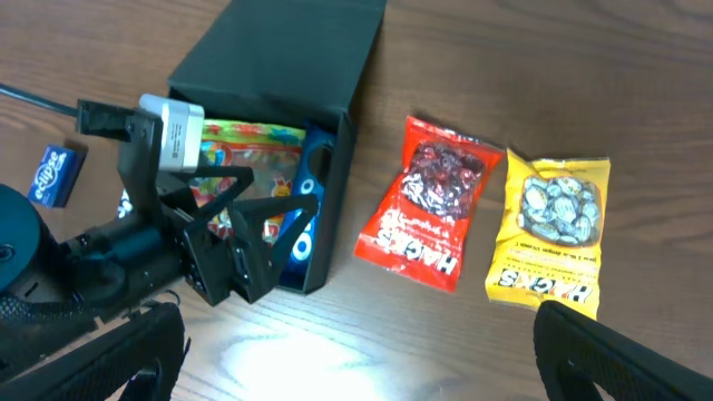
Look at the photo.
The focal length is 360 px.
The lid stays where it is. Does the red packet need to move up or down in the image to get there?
up

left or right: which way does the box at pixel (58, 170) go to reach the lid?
right

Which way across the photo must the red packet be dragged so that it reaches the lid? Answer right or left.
left

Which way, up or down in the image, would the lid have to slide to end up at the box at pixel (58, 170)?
down

